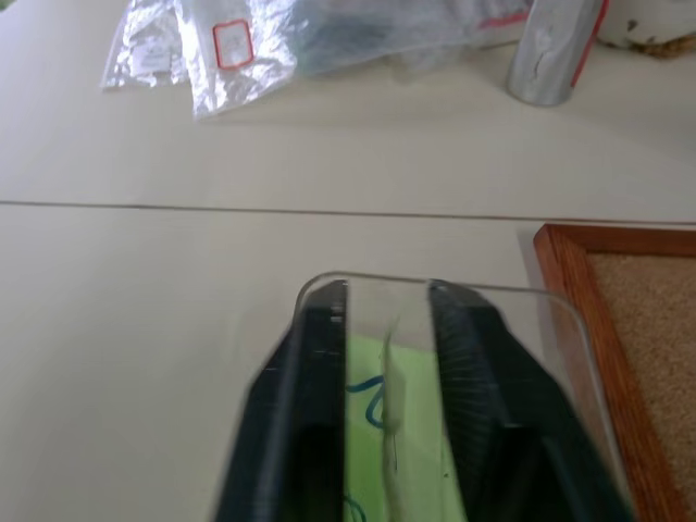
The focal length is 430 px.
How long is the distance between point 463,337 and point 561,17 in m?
0.265

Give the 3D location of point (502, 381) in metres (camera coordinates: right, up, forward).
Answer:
(0.023, -0.018, 0.063)

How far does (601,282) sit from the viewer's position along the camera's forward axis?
201mm

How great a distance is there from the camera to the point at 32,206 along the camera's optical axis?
9.43 inches

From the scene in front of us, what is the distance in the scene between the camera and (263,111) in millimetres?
291

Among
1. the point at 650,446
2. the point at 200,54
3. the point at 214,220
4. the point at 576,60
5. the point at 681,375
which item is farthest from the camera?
the point at 200,54

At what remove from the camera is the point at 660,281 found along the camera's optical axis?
202 mm

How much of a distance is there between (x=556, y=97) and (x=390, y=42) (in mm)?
114

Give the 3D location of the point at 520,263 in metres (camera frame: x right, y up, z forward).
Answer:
(0.083, -0.001, 0.207)

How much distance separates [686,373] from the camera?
0.567ft

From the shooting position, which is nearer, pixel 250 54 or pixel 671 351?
pixel 671 351

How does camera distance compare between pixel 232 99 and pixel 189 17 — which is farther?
pixel 189 17

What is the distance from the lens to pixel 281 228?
224mm

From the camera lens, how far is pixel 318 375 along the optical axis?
65mm

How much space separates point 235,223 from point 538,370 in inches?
7.42

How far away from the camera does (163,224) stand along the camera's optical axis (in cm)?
22.9

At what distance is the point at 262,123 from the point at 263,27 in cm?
7.1

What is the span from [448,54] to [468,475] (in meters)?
0.308

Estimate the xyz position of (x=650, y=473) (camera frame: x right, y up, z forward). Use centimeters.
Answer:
(10.4, -7.3, 14.6)

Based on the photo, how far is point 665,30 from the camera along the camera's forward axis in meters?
0.288

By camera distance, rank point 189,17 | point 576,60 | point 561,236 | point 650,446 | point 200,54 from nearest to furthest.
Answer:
point 650,446 < point 561,236 < point 576,60 < point 200,54 < point 189,17

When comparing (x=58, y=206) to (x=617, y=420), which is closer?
(x=617, y=420)

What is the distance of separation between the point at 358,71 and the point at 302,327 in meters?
0.290
